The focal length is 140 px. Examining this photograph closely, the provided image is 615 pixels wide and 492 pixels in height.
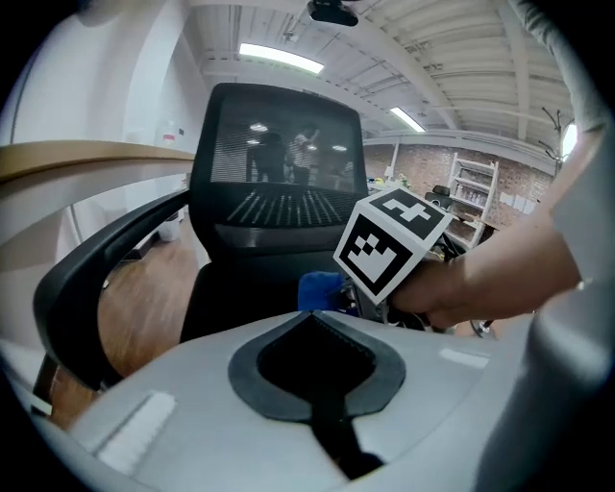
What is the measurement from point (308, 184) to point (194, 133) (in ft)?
11.708

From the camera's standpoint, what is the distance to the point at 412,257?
8.2cm

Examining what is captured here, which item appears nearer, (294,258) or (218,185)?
(218,185)

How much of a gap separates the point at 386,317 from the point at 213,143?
450mm

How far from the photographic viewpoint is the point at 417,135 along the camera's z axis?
3.219 meters

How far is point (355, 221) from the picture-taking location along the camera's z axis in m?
0.115

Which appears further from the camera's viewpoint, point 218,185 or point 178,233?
point 178,233

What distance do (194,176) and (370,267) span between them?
373 mm

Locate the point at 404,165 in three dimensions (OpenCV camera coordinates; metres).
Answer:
(3.086, -2.502, 3.863)

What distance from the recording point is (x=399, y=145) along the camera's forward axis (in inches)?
150.46

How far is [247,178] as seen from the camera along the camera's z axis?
32.1cm

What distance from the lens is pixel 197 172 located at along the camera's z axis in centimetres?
25.7

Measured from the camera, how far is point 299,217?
406 millimetres

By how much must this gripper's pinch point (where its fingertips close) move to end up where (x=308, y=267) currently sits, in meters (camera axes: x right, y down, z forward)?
(-0.006, 0.020, 0.320)

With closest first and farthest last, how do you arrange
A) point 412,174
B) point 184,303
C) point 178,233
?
point 184,303 < point 178,233 < point 412,174

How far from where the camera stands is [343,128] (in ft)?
1.288

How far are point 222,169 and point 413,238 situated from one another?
37.8cm

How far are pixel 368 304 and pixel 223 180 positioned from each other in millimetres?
365

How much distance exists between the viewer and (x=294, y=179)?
373mm

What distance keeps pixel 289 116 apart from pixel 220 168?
246 millimetres

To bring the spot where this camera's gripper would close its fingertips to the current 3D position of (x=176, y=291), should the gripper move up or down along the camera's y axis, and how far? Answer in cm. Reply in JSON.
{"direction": "down", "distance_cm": 25.9}

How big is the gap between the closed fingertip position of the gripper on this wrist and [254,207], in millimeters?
310

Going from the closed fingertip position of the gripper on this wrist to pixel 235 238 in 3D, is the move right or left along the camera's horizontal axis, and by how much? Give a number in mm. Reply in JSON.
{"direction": "left", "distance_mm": 201}

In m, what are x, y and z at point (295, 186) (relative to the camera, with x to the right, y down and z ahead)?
(-0.035, -0.153, 0.378)

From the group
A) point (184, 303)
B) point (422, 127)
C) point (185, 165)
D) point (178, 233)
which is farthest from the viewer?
point (422, 127)

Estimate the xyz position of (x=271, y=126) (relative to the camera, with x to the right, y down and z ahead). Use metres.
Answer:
(-0.099, -0.314, 0.321)

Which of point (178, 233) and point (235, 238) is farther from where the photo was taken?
point (178, 233)
